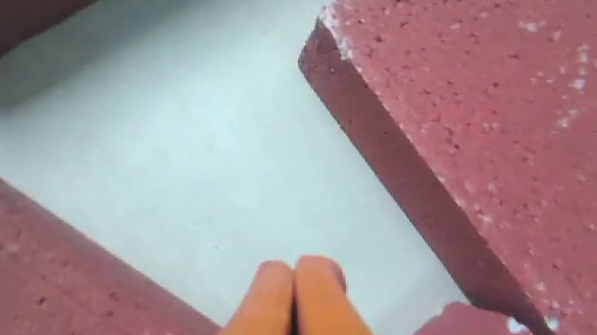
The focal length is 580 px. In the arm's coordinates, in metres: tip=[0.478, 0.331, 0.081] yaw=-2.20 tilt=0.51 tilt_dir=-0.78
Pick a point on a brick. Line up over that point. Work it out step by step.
Brick: at (496, 68)
Going straight down, the gripper lands at: (279, 285)
Error right in the picture ≈ 0.069 m
Error up in the picture ≈ 0.069 m
Picture right, in the arm's axes = (cos(yaw), sin(yaw)) = (cos(-2.20), sin(-2.20)) = (-0.589, -0.808)
Picture up, in the arm's axes = (-sin(yaw), cos(yaw)) = (0.808, -0.589)
Move = error right × picture right + error up × picture up = 0.069 × (-0.589, -0.808) + 0.069 × (0.808, -0.589) = (0.015, -0.096) m
New position = tip + move = (0.478, 0.331) + (0.015, -0.096) = (0.493, 0.235) m
Distance to move = √(0.015² + (-0.096)²) = 0.097 m
Already lined up (within 0.02 m)? 0.097 ≥ 0.02, so no
